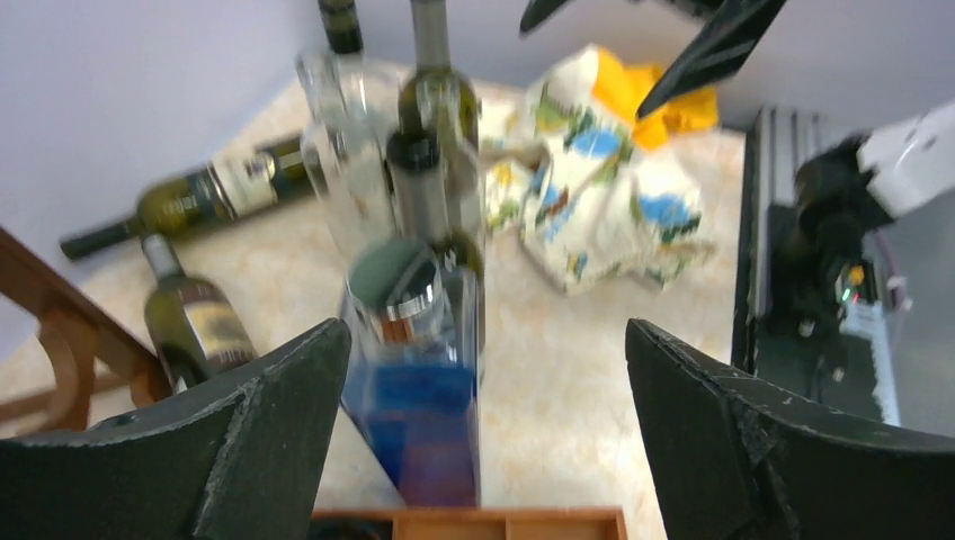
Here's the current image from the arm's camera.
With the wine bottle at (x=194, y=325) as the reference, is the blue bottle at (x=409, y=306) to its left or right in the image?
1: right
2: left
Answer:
1: right
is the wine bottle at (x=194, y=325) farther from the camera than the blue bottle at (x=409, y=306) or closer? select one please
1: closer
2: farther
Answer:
2: farther
